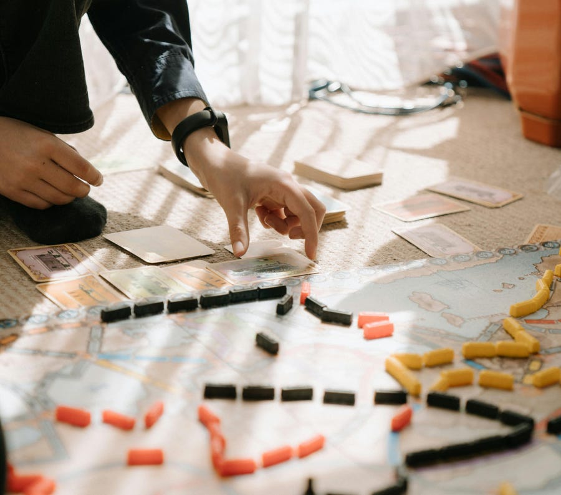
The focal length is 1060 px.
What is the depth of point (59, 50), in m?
0.763
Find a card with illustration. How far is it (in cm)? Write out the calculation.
Position in the image: (264, 268)
Edges: (209, 269), (315, 264)
Size in the image = sqrt((315 - 209)**2 + (269 - 264)**2) = 106 px
True size ~ 7.4 cm
Depth = focal length * true size / size in the image = 1060 * 7.4 / 106 = 74.0 cm
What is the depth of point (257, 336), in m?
0.638
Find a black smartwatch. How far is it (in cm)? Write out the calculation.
Position in the image: (199, 124)
Edges: (171, 143), (225, 116)
Size in the image = sqrt((225 - 171)**2 + (143 - 116)**2) = 60 px
True size ~ 4.3 cm
Depth = focal length * true size / size in the image = 1060 * 4.3 / 60 = 76.0 cm
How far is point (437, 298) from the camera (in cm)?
70.5
